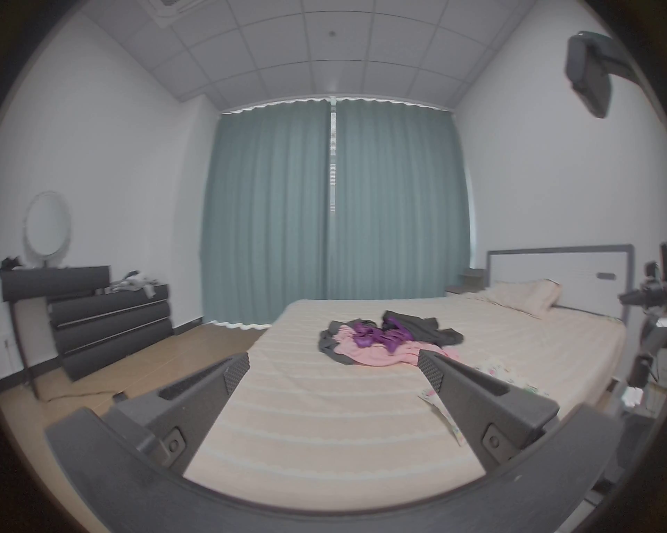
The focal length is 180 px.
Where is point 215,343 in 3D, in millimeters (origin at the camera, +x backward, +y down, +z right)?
(-1436, 727, -1105)

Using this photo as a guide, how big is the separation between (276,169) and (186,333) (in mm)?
2095

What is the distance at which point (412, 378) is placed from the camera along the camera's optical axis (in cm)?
45.9

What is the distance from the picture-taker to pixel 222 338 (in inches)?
62.32

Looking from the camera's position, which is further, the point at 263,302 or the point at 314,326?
the point at 263,302

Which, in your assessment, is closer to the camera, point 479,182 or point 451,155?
point 479,182

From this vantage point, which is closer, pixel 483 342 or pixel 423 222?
pixel 483 342

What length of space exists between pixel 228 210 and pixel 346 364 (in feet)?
6.855

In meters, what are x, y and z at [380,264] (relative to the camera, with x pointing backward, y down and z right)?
(-1.889, -0.027, 0.503)

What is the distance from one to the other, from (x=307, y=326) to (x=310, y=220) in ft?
4.128

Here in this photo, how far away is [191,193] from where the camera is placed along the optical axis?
1.652 metres

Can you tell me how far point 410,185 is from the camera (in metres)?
1.845

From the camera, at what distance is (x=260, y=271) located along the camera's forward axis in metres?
1.914

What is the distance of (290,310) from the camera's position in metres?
1.254

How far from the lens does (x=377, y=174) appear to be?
1.846 m

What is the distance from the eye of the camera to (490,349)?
0.524 metres

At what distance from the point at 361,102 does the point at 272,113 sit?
1.161 meters

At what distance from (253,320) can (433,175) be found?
2727 mm

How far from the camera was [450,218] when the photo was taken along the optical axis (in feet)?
6.117

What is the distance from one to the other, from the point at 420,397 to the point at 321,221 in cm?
175.6

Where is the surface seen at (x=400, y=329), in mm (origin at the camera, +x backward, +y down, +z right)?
(-645, 239, 256)

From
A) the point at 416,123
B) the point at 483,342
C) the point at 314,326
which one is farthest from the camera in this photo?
the point at 416,123

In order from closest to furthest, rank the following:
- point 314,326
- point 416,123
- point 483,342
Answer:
1. point 483,342
2. point 314,326
3. point 416,123
